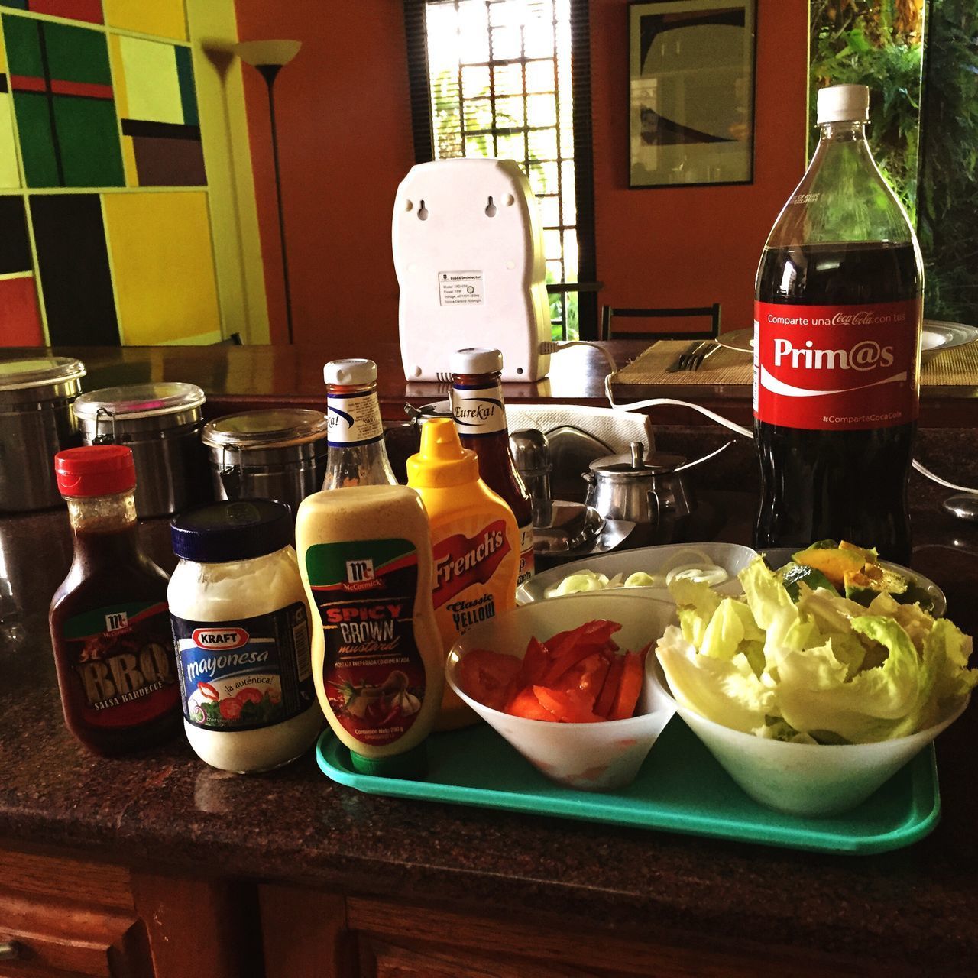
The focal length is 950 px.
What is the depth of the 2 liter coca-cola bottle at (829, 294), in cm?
79.3
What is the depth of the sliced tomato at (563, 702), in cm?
56.3
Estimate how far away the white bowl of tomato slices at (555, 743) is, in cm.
58.6
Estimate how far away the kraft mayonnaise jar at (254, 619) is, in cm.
60.5
